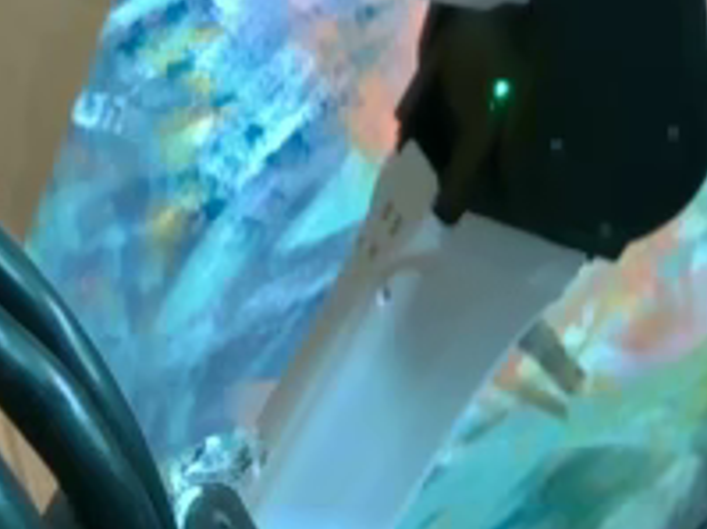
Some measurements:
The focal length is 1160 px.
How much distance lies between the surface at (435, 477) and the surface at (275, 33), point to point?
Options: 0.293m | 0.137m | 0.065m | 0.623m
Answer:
0.623m
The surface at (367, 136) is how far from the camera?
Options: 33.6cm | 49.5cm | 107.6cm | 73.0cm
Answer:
107.6cm
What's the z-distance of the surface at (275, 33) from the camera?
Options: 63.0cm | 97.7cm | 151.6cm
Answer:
97.7cm
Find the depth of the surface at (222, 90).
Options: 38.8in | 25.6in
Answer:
38.8in
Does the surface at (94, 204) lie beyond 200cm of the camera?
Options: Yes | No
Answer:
No
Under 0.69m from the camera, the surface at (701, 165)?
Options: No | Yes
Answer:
Yes
